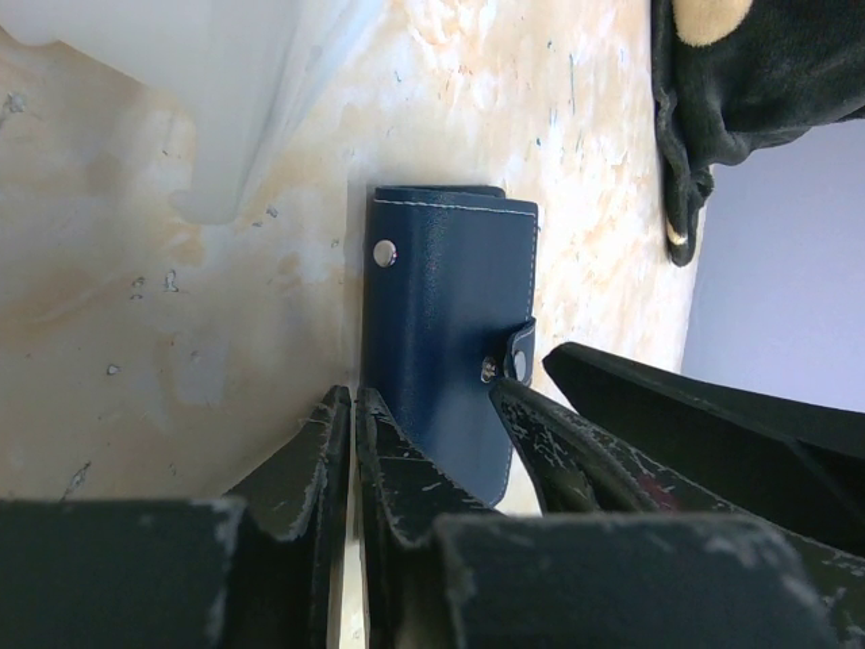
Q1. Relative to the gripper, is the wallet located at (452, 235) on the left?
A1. No

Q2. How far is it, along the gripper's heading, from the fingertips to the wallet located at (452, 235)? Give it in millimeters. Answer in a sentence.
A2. In the pointing direction, the distance still to close between the jaws and the wallet located at (452, 235) is 36 millimeters.

